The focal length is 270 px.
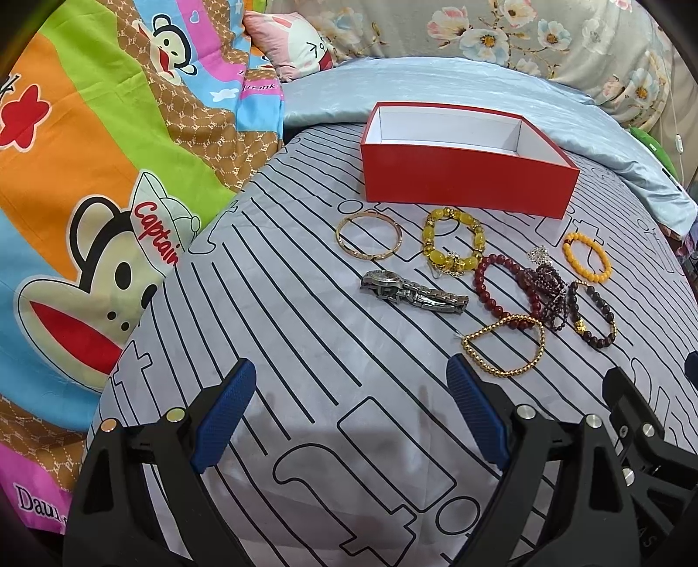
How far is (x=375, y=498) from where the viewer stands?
11.2 cm

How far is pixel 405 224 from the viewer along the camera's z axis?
9.55 inches

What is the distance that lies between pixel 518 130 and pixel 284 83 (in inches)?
29.99

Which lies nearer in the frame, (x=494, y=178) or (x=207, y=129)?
(x=494, y=178)

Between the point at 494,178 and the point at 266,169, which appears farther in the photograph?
the point at 266,169

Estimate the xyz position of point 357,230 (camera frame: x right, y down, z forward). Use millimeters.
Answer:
(8, -49, 244)

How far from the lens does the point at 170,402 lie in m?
0.15

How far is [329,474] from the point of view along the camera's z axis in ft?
0.41

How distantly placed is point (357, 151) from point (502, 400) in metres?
0.36

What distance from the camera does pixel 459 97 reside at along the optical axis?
0.43 m

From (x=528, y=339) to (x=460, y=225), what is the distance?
0.12m

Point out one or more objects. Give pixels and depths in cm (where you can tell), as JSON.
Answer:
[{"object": "red box", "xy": [469, 179], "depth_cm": 22.2}, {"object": "metal watch", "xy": [415, 293], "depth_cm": 18.9}, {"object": "gold bangle", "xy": [369, 237]}]

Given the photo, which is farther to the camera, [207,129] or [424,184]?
[207,129]

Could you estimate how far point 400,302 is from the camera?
0.19 metres

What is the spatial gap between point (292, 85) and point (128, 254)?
733 mm

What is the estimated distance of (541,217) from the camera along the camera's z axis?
229 millimetres

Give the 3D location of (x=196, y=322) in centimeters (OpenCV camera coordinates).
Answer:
(-12.6, 3.2, 19.5)

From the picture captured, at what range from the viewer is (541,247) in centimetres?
20.5
